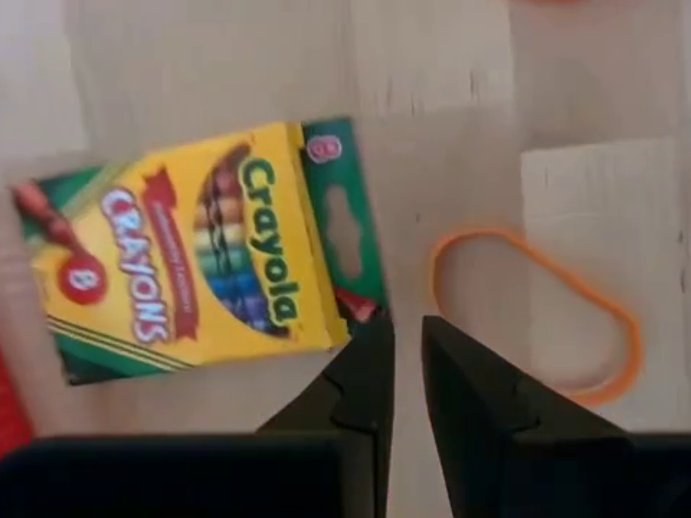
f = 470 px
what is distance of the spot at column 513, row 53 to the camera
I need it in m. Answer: 0.135 m, roughly.
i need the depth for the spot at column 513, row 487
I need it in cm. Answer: 5.8 cm.
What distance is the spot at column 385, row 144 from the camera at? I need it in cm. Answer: Looks like 14.5 cm.
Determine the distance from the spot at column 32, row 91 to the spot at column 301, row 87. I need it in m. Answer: Straight line: 0.092 m.
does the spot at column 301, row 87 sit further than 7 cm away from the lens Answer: Yep
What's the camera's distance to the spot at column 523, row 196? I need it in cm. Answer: Roughly 14.0 cm.
